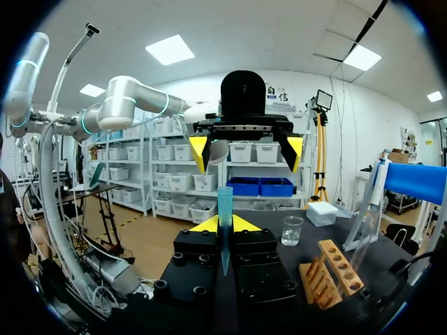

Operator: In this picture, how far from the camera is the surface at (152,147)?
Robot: 2.17m
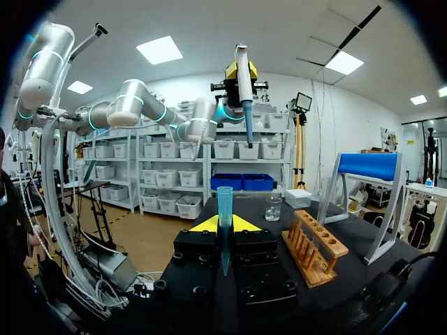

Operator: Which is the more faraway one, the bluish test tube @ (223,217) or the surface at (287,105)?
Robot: The surface at (287,105)
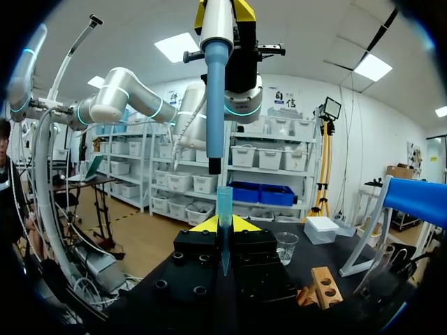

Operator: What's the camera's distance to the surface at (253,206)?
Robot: 2.08m
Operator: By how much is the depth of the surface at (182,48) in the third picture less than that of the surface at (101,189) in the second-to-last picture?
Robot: 0.59m
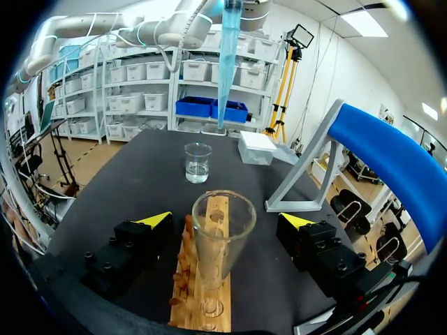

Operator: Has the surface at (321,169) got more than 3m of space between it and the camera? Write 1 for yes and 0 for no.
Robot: 0
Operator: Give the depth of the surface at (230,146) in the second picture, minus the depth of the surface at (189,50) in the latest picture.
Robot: 0.63m
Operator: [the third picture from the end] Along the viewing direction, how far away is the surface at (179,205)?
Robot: 1.91m
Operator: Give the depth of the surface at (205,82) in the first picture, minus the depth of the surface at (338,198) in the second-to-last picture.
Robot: 0.54m
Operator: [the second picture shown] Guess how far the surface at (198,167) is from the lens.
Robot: 2.47m
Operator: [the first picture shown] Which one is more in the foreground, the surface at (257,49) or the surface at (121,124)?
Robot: The surface at (121,124)
